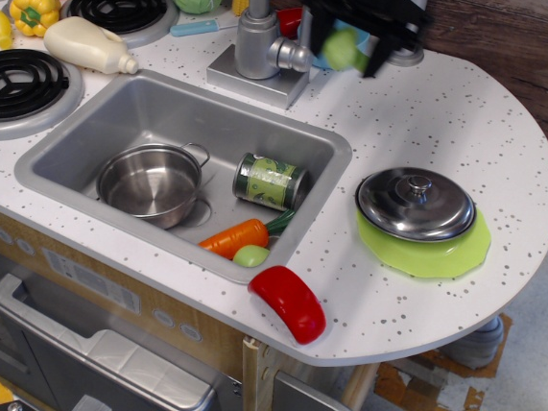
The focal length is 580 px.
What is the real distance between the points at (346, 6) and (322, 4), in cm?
2.1
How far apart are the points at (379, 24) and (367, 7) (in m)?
0.024
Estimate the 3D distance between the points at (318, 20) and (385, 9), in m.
0.054
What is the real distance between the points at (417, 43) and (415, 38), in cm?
0.4
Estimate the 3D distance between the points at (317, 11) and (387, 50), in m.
0.062
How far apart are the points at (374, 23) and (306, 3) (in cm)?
5.7
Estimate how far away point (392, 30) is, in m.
0.441
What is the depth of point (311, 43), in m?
0.480
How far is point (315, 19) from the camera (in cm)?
45.9
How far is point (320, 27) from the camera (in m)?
0.462
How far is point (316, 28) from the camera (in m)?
0.465
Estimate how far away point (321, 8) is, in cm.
44.8
